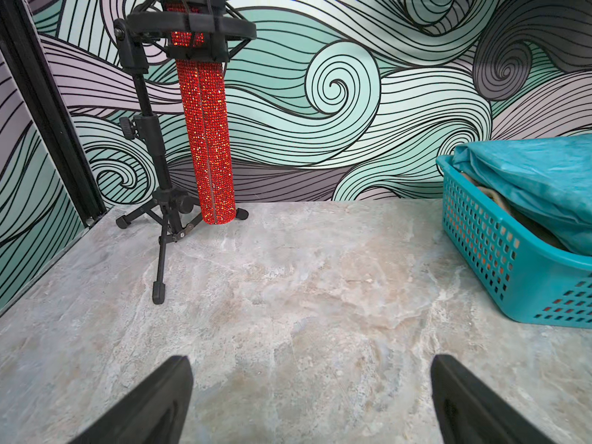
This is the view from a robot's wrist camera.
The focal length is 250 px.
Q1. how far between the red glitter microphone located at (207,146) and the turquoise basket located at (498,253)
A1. 33.3cm

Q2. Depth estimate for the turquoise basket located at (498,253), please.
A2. 25.9cm

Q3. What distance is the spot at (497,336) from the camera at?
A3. 24.1cm

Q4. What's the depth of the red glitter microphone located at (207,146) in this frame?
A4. 26.8cm

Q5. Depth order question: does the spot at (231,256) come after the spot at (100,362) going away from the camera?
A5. Yes

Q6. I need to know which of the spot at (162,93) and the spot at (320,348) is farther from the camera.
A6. The spot at (162,93)

